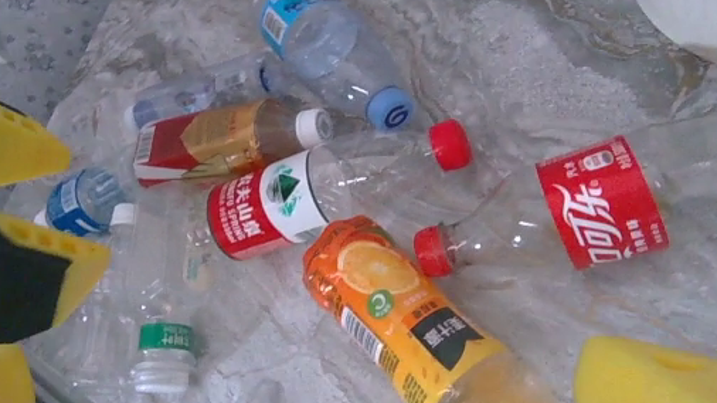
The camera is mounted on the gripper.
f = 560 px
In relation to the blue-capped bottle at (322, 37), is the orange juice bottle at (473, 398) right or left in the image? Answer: right
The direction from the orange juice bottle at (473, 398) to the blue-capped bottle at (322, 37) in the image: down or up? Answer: up
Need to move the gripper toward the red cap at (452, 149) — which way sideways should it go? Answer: right
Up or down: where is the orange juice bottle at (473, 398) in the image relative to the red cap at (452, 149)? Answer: down
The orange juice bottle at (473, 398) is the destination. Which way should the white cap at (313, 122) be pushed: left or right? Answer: right
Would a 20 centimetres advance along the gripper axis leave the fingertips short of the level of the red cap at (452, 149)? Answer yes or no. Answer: yes
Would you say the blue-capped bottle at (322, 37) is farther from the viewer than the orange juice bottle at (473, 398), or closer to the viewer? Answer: farther
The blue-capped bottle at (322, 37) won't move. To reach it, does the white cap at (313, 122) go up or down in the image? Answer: up
